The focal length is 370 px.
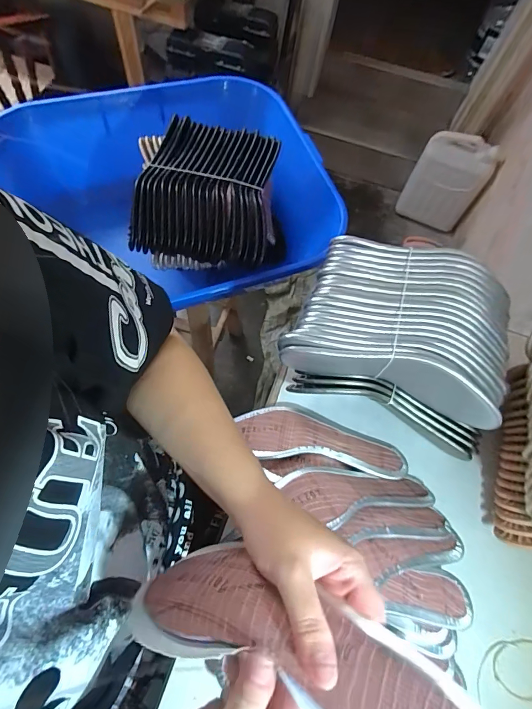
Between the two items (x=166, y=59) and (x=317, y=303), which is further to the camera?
(x=166, y=59)

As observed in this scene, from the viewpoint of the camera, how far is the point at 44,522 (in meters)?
0.211

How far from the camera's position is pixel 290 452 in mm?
447

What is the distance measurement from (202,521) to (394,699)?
31.5 cm

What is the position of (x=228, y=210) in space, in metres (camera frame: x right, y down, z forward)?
(-0.063, -0.221, 0.585)

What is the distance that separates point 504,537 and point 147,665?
0.434 metres

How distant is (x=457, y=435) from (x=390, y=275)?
0.207m

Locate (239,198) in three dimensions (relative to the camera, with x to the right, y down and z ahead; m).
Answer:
(-0.046, -0.242, 0.590)

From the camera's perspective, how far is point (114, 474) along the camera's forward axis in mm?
338

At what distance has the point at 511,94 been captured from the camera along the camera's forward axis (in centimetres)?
140.5

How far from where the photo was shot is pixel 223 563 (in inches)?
11.27

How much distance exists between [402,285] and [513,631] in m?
0.406

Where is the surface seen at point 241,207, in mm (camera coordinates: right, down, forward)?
(-42, -229, 593)

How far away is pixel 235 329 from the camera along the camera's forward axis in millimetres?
1385

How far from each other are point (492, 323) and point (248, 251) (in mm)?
340

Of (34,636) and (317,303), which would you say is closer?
(34,636)

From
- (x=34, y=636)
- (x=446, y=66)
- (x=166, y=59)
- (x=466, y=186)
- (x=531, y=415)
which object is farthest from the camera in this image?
(x=446, y=66)

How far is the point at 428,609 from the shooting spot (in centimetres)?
36.9

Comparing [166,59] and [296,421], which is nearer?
[296,421]

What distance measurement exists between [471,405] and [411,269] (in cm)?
16.5

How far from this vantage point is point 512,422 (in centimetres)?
47.5

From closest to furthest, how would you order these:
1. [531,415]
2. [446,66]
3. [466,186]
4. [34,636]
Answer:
[34,636] < [531,415] < [466,186] < [446,66]

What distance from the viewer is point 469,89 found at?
5.220 ft
